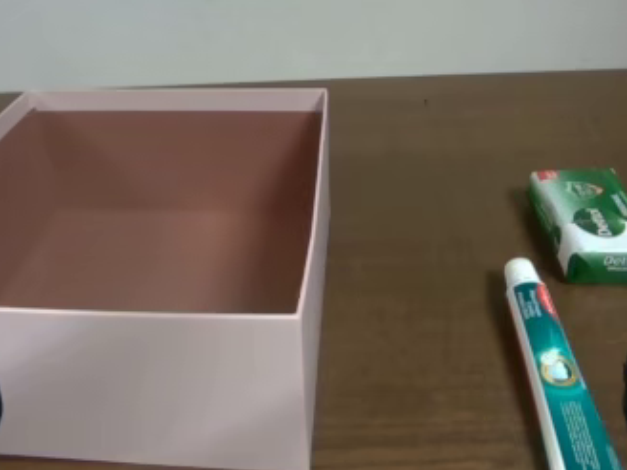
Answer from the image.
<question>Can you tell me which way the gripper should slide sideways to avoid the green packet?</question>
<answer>left</answer>
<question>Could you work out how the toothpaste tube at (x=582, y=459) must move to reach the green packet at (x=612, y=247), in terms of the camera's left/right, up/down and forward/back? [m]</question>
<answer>0.061 to the right / 0.069 up / 0.096 forward</answer>
